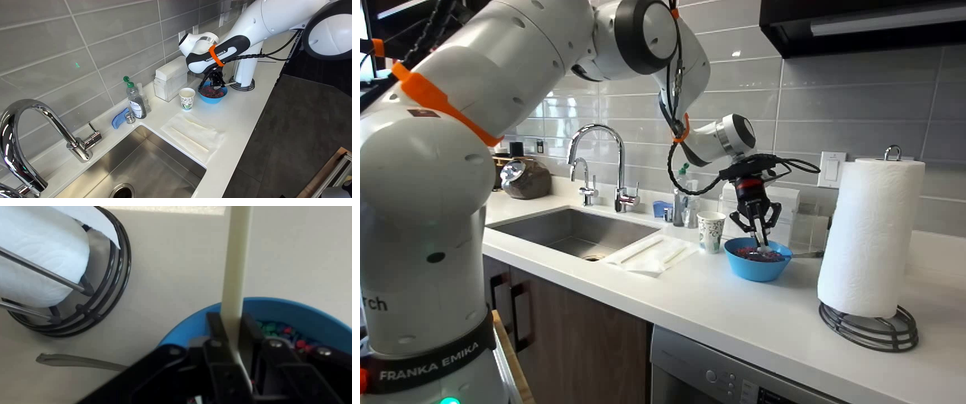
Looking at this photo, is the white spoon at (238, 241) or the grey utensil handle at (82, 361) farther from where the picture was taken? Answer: the grey utensil handle
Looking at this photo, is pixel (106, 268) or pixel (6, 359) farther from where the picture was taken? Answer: pixel (6, 359)
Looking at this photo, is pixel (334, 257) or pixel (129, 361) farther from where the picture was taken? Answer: pixel (129, 361)
